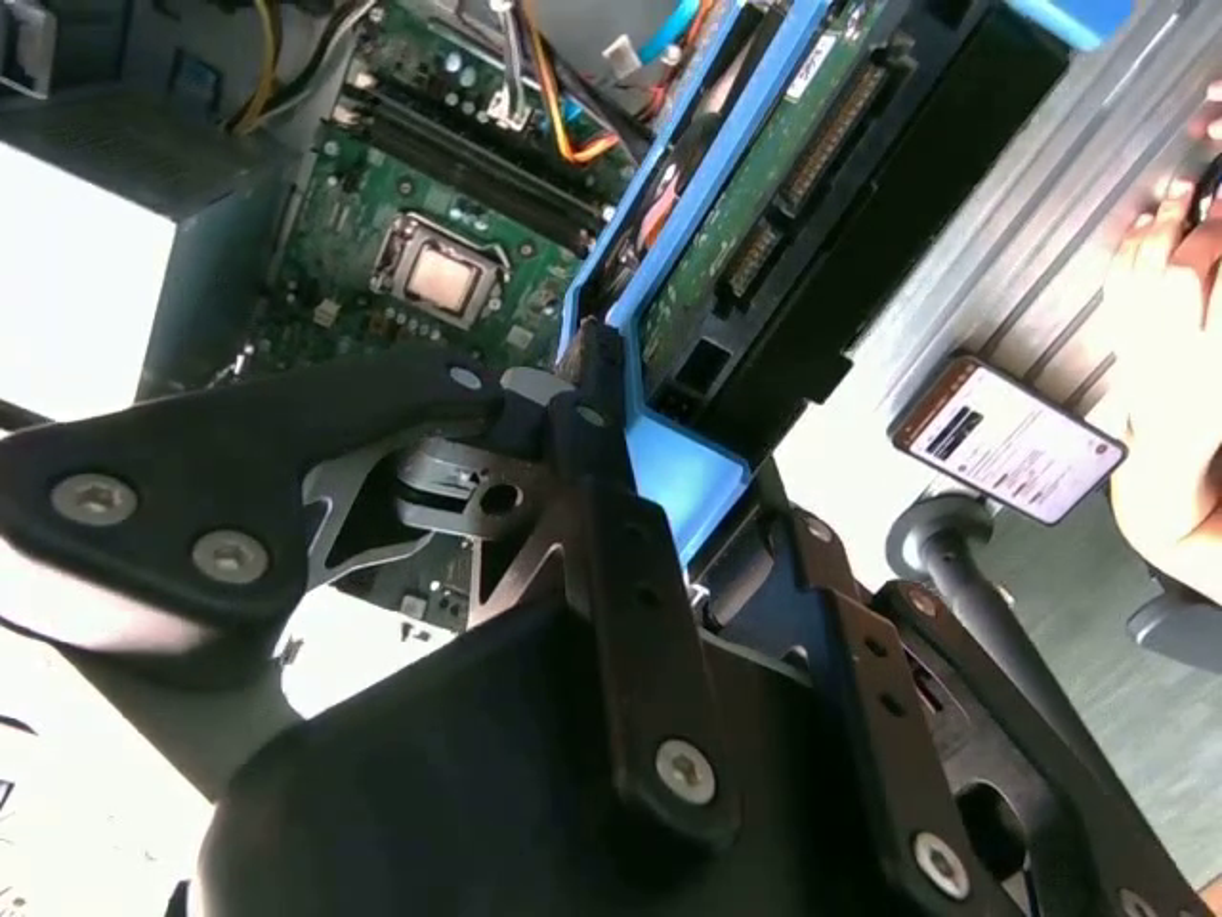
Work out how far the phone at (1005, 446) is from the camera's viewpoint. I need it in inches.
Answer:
The camera is 20.4 inches from the phone at (1005, 446).
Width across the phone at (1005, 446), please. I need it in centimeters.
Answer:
Looks like 7.8 centimeters.
